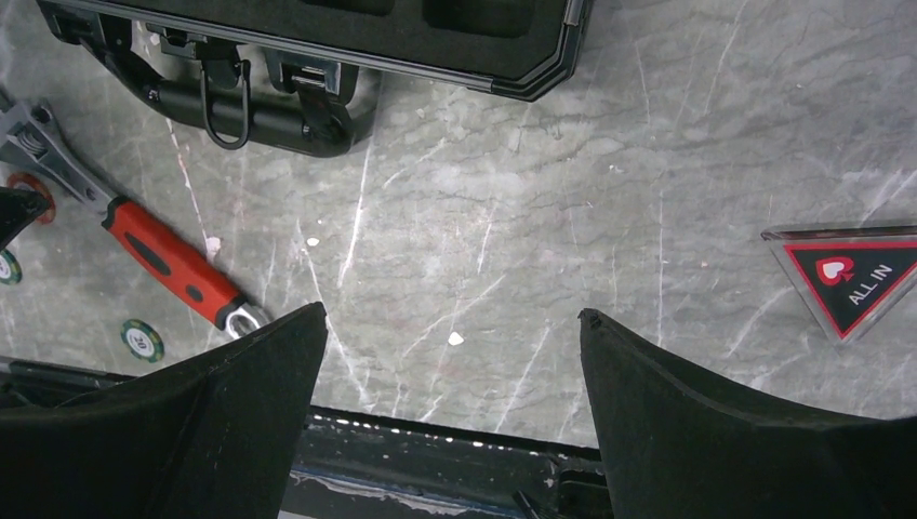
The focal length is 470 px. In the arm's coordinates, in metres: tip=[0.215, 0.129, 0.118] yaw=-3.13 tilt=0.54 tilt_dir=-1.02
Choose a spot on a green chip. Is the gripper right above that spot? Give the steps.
Green chip: at (142, 337)
Going straight down, the gripper lands at: (519, 213)
Error right in the image ~ -0.304 m
Error up in the image ~ -0.131 m
Image right, in the arm's axes = (cos(yaw), sin(yaw)) = (cos(-3.13), sin(-3.13)) = (-1.000, -0.012)
Image up, in the arm's axes = (-sin(yaw), cos(yaw)) = (0.012, -1.000)
Move = error right * image right + error up * image up = -0.304 * (-1.000, -0.012) + (-0.131) * (0.012, -1.000) = (0.302, 0.135) m
Goal = tip + move = (0.215, 0.129) + (0.302, 0.135) = (0.517, 0.264) m
Distance to move = sqrt(0.302**2 + 0.135**2) = 0.331 m
Lined up (within 0.02 m)? 0.331 >= 0.02, so no
